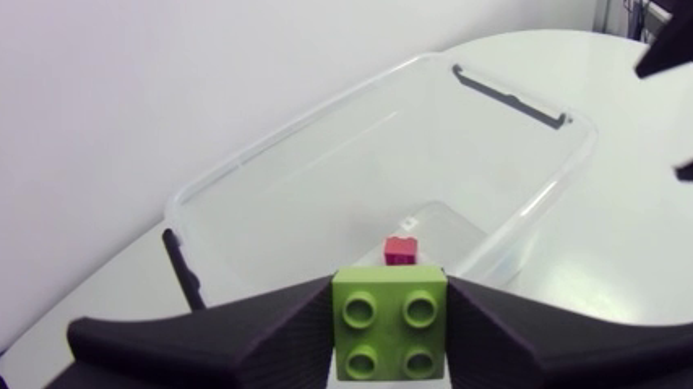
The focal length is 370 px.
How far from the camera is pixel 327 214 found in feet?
1.130

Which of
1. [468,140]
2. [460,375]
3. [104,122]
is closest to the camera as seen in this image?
[460,375]

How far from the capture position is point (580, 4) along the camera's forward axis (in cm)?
100.3

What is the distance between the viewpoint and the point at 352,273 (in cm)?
10.3

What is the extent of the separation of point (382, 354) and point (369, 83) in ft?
0.828

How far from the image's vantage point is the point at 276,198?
304 mm

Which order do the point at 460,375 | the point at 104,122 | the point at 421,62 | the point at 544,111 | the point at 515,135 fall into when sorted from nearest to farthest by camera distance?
the point at 460,375
the point at 544,111
the point at 515,135
the point at 421,62
the point at 104,122

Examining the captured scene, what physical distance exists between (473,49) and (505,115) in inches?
18.45

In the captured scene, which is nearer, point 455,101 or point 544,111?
point 544,111

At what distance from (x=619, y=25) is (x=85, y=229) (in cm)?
117.7

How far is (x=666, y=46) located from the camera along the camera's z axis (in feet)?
0.437

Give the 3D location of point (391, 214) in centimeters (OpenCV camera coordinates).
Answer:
(4.9, 2.2, 39.9)

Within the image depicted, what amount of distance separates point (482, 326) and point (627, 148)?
53.0cm

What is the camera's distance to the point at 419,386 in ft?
0.953

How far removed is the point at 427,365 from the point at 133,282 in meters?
0.474

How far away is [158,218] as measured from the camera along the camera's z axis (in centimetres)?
51.5

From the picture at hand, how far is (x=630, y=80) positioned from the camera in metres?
0.532

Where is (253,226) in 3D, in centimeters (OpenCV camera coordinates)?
(-7.8, 2.7, 30.2)

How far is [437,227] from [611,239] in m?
0.208

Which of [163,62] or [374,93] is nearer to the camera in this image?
[374,93]

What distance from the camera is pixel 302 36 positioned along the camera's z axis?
1.696ft

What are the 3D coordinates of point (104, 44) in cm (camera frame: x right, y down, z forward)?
(-29.6, -17.4, 34.6)

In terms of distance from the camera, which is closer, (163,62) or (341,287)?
(341,287)
